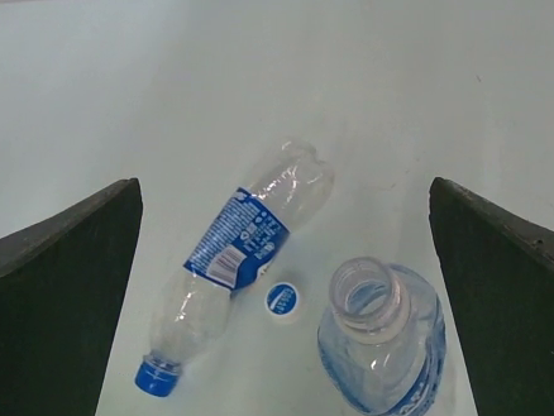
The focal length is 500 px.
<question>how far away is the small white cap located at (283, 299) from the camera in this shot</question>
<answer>39.5 centimeters</answer>
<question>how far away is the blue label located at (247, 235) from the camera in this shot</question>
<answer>39.3 centimeters</answer>
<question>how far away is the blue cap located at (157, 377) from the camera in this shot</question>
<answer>37.2 centimeters</answer>
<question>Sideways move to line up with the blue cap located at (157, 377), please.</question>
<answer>left: 9.7 centimeters</answer>
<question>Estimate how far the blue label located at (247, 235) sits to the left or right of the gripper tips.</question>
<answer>left: 3.1 centimeters</answer>
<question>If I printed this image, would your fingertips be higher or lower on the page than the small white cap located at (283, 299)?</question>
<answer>higher</answer>
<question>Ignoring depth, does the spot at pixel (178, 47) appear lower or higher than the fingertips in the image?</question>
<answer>higher</answer>
